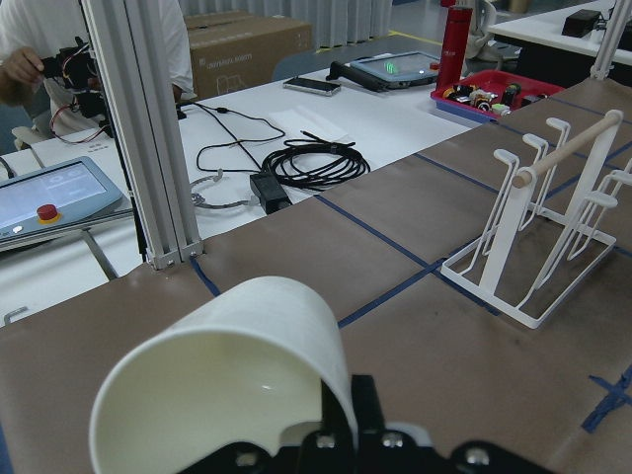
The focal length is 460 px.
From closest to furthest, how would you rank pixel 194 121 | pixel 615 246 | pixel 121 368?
pixel 121 368 < pixel 615 246 < pixel 194 121

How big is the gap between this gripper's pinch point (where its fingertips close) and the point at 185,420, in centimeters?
6.9

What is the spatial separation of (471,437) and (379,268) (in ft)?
0.802

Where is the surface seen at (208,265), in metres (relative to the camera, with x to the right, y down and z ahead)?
(-0.145, 0.035, 0.607)

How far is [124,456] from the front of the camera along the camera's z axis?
0.502 feet

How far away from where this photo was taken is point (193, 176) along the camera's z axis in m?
0.957

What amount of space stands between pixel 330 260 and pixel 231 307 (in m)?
0.468

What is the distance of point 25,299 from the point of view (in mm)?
662

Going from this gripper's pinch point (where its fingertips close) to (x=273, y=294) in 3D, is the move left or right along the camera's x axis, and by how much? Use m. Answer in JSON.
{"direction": "left", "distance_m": 0.030}

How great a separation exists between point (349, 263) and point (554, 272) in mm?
268

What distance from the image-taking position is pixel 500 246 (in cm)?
50.7

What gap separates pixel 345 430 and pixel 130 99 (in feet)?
1.439

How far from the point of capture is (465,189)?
0.769m

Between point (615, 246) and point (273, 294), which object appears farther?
point (615, 246)

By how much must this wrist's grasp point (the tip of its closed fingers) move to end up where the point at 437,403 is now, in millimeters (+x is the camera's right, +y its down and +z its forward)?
(104, 102, 285)

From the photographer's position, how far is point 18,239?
0.697 meters

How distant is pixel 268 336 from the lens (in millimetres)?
132

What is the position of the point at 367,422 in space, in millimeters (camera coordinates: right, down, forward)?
(14, 51, 127)

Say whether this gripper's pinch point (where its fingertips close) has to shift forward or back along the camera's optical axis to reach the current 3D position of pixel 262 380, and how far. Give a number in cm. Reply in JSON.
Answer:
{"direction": "forward", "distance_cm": 4.6}

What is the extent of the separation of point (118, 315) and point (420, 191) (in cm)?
49.4

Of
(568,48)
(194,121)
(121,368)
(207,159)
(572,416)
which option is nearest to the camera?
(121,368)

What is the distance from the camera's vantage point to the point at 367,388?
0.482 feet

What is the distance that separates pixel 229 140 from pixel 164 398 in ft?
3.205

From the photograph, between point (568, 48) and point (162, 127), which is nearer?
point (162, 127)

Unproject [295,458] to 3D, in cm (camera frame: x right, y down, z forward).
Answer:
(-0.6, 5.5, 11.4)

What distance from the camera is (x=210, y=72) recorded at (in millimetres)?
2801

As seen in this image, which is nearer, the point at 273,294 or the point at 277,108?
the point at 273,294
